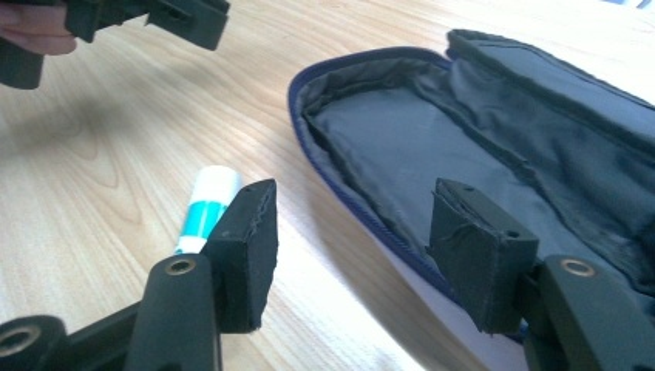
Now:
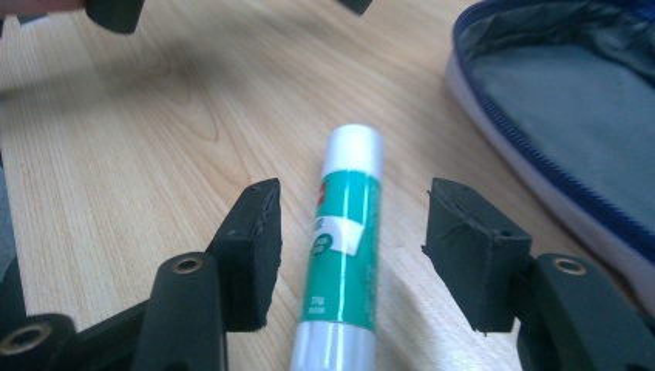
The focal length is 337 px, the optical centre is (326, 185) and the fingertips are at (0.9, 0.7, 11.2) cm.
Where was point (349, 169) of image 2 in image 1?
[208, 200]
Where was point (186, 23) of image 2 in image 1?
[96, 85]
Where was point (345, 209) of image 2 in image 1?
[200, 231]
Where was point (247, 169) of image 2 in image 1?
[140, 208]
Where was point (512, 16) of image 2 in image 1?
[343, 72]
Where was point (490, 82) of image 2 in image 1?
[333, 122]
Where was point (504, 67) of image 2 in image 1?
[346, 109]
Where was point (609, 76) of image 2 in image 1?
[422, 111]
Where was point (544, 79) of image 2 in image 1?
[376, 116]
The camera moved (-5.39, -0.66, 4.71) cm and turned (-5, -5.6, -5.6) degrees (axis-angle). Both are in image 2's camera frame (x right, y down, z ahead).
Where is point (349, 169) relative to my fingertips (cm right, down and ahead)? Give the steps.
In image 1: (208, 200)
Lens distortion: small
Without the rotation = (208, 200) rotated by (5, 5.6, 5.6) degrees = (244, 161)
Shift in x = 244 - 349 = -105 px
Pixels from centre = 244 - 326 = -82 px
Depth = (focal length * move right - pixels from centre * move ahead) / shift = (337 * (-5.39) - (-82) * 4.71) / (-105) = (-1816.43 - (-386.22)) / (-105) = -1430.21 / (-105) = 13.6 cm
Right of the camera = (x - centre x) * depth / focal length = (349 - 326) * 13.6 / 337 = 0.9 cm
Down from the camera = (y - centre y) * depth / focal length = (169 - 185) * 13.6 / 337 = -0.6 cm
From the fingertips = (right, down, depth) - fingertips = (0.9, -0.6, 13.6) - (0.9, 0.7, 11.2) = (0.0, -1.3, 2.4) cm
Between the fingers? no
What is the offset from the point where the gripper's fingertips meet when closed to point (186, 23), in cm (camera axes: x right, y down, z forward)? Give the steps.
In image 1: (96, 85)
Lens distortion: small
Without the rotation = (96, 85) rotated by (5, 5.6, 5.6) degrees = (147, 39)
Shift in x = 147 - 186 = -39 px
Pixels from centre = 147 - 326 = -179 px
Depth = (focal length * move right - pixels from centre * move ahead) / shift = (337 * (-5.39) - (-179) * 4.71) / (-39) = (-1816.43 - (-843.09)) / (-39) = -973.34 / (-39) = 25.0 cm
Right of the camera ≈ -10.6 cm
Down from the camera ≈ -12.1 cm
From the fingertips = (right, down, depth) - fingertips = (-10.6, -12.1, 25.0) - (0.9, 0.7, 11.2) = (-11.5, -12.8, 13.8) cm
Between the fingers? no
